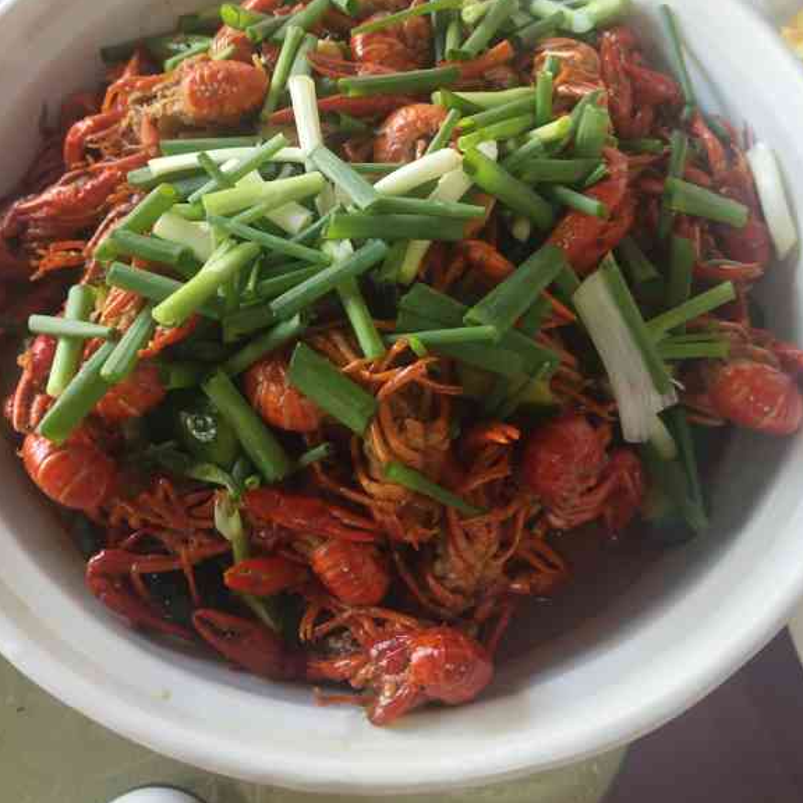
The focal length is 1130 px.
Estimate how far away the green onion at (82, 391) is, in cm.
35.7
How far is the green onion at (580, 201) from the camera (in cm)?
37.7
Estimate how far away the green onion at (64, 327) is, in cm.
37.4
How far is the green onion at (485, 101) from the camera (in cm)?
40.1
